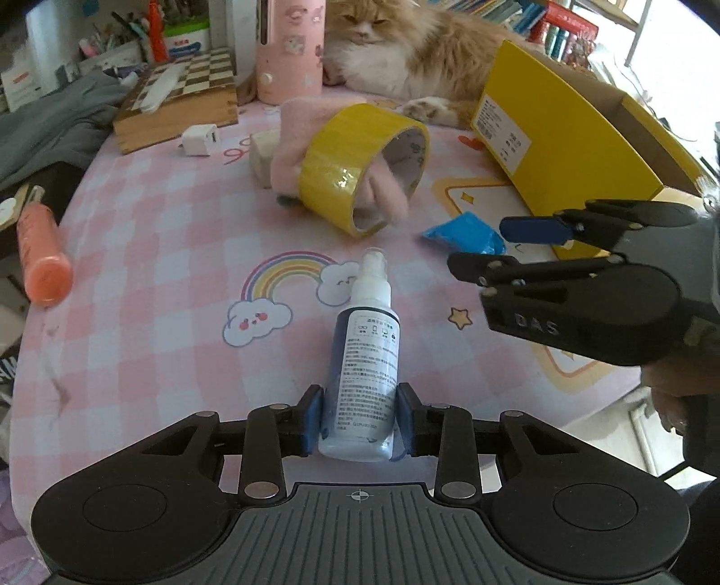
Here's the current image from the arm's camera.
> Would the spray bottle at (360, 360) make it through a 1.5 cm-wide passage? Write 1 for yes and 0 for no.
0
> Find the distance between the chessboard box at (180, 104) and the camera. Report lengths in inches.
10.4 in
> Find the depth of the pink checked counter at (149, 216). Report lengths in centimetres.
22.5 cm
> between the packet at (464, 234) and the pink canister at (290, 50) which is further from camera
The pink canister
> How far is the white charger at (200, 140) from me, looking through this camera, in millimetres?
258 mm
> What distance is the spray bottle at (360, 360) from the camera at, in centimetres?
13.6 cm
